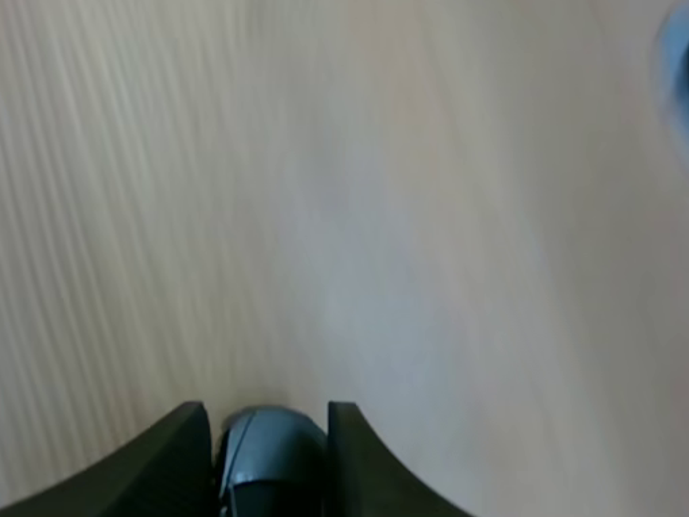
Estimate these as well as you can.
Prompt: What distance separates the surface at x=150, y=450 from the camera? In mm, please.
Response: ~86 millimeters

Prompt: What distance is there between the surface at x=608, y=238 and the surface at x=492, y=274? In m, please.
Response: ~0.047 meters

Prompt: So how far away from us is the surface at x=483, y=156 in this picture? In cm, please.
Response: ~17.4 centimeters

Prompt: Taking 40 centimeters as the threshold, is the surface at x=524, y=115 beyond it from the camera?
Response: No

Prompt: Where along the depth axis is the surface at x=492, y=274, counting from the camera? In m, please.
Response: ~0.167 meters

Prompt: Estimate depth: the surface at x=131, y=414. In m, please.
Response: ~0.131 meters

